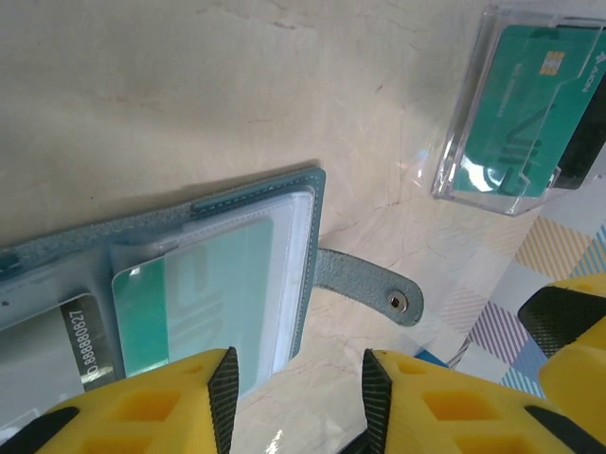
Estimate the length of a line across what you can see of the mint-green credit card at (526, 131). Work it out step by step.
Physical size ≈ 8.8 cm
Edge pixels: (506, 195), (561, 28)
Size in the image = √((561 - 506)² + (195 - 28)²) = 176 px
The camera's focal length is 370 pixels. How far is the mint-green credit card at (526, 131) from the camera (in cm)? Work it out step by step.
Distance from the camera = focal length × physical size / size in the image = 370 × 8.8 / 176 = 18.5 cm
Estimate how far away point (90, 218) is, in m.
0.092
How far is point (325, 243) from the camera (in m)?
0.174
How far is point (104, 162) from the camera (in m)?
0.088
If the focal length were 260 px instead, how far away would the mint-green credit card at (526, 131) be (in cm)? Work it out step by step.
Distance from the camera = focal length × physical size / size in the image = 260 × 8.8 / 176 = 13.0 cm
